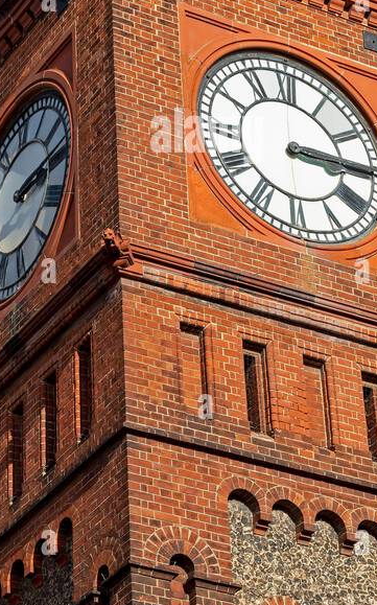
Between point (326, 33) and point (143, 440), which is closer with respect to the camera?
point (143, 440)

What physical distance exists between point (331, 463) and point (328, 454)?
0.16 metres

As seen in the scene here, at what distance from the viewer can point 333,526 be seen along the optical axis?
34.3 m

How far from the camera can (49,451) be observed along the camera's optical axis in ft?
116

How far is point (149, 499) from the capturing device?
32624mm

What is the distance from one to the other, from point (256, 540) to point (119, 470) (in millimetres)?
2113

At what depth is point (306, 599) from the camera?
110 feet

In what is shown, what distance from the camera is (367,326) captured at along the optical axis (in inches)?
1431

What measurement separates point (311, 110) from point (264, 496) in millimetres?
7029

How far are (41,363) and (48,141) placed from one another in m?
3.79

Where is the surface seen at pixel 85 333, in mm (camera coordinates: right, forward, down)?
(-1422, 35037, 430)

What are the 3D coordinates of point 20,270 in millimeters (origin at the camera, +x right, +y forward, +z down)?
(-2492, 37724, -480)

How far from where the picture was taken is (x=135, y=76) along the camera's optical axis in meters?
36.3

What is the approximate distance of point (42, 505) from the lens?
34.8 m

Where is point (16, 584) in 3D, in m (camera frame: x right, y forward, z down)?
(-2.35, 34.92, 3.84)

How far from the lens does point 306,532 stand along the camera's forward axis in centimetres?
3385

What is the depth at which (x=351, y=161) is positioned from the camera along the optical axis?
125ft

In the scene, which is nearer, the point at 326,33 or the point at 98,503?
the point at 98,503

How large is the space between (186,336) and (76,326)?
1733 millimetres

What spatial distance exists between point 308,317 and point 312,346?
42 cm
